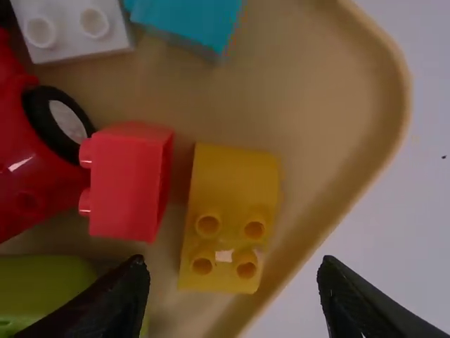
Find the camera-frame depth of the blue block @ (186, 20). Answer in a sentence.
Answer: The camera depth at the blue block @ (186, 20) is 75 mm.
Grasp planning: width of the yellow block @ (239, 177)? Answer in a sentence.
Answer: The yellow block @ (239, 177) is roughly 30 mm across.
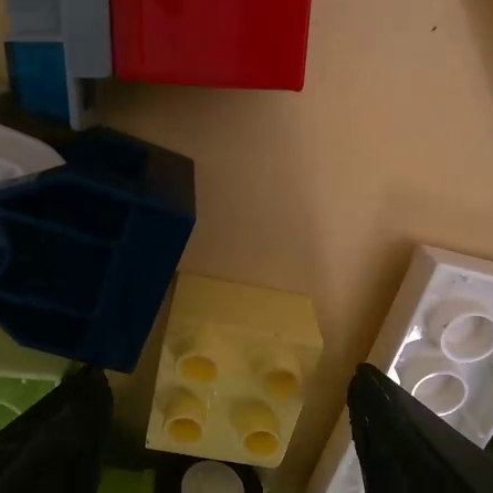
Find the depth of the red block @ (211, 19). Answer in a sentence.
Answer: The camera depth at the red block @ (211, 19) is 61 mm.
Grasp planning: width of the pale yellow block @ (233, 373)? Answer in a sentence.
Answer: The pale yellow block @ (233, 373) is roughly 31 mm across.
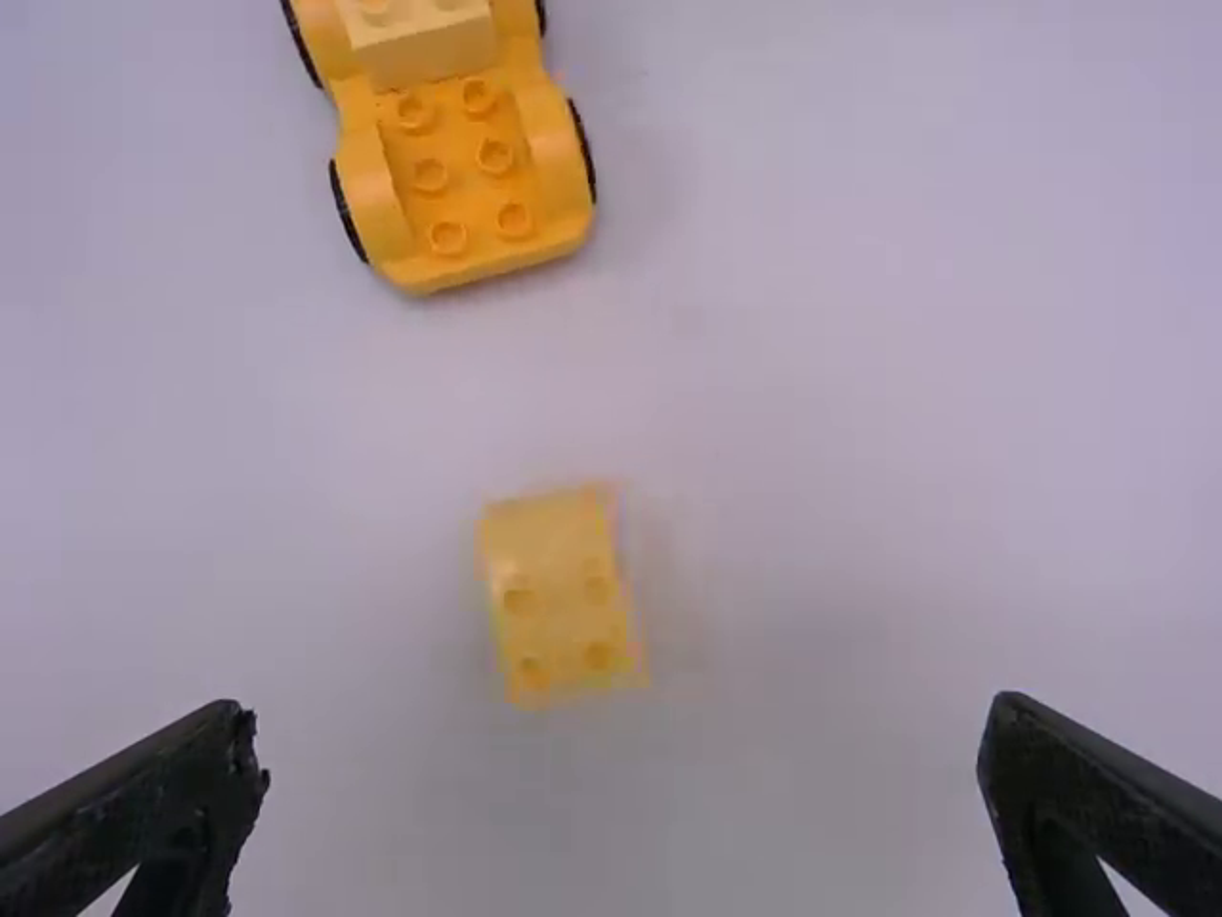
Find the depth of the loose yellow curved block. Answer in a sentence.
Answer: The camera depth at the loose yellow curved block is 170 mm.
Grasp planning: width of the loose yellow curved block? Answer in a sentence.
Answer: The loose yellow curved block is roughly 32 mm across.
